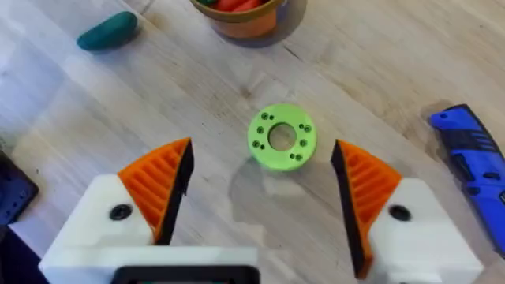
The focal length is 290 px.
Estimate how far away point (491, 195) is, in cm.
32.5
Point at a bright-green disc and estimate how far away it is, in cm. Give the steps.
Pixel: (282, 136)
Opposite edges: (248, 137), (316, 137)
Size in pixels = 316 - 248 = 68 px
True size ~ 8.7 cm
Depth = focal length * true size / size in pixels = 290 * 8.7 / 68 = 37.1 cm
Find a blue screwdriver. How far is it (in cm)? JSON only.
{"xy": [467, 148], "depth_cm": 33.7}
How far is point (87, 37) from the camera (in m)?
0.40
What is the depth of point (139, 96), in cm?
42.1
